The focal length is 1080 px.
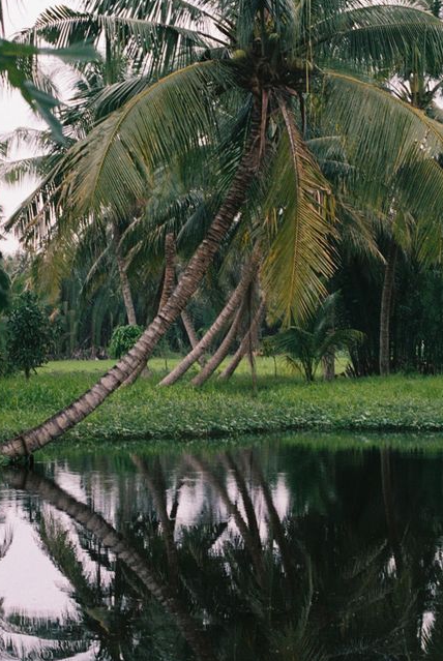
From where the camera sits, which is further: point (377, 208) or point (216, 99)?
point (377, 208)

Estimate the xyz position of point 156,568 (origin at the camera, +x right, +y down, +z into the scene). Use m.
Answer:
(-0.46, 1.70, 7.65)

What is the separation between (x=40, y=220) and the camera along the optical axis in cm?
1334

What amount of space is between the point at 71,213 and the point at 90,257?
49.1 ft

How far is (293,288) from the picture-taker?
11.7 meters

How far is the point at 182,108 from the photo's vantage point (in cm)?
1224

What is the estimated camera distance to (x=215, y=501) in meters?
10.6

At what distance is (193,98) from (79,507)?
4878mm

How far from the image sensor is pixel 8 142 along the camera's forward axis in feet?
90.8

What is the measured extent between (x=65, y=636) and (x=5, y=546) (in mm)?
2554

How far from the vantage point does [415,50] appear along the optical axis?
1298cm

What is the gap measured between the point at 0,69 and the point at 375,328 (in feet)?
92.2

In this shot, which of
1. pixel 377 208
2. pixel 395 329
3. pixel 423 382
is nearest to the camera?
pixel 377 208

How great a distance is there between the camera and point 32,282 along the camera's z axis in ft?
43.1

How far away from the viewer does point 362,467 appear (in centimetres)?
1316

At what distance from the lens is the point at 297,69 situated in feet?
42.2

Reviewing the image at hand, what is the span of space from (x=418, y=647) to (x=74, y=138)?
15498 mm

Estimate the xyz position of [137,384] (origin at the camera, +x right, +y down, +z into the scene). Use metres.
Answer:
(-1.79, 1.15, 22.94)

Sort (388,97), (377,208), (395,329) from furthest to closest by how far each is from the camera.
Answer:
(395,329) > (377,208) > (388,97)

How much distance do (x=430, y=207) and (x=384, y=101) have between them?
143 cm

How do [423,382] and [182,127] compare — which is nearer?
[182,127]

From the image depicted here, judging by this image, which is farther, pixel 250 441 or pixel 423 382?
pixel 423 382

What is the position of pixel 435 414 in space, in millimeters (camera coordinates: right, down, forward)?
(3705, 1452, 18498)
